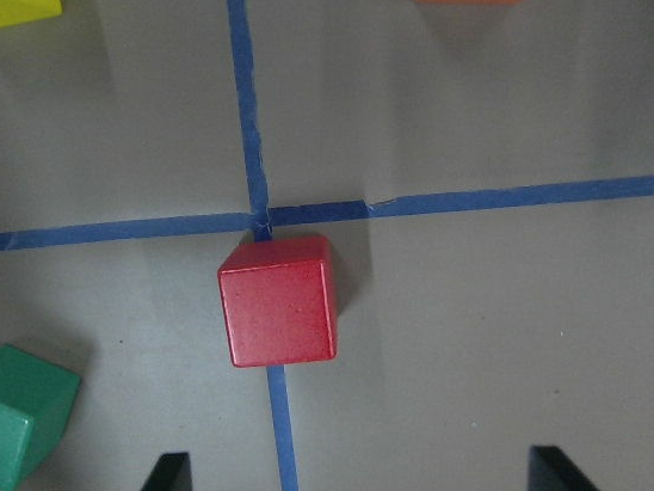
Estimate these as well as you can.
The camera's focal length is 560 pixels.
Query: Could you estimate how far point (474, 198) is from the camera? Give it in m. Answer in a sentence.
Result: The camera sees point (474, 198) at a depth of 0.282 meters.
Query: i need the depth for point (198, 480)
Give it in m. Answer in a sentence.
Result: The range from the camera to point (198, 480) is 0.325 meters.
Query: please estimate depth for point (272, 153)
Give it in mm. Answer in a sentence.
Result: From the lens, point (272, 153) is about 281 millimeters away.
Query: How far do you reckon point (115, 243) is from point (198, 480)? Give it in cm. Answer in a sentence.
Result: The segment joining point (115, 243) and point (198, 480) has a length of 14.9 centimeters.
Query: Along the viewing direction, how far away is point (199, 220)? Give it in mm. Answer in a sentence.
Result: Measured from the camera, point (199, 220) is 291 millimeters away.
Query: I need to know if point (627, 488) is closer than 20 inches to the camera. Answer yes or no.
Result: Yes
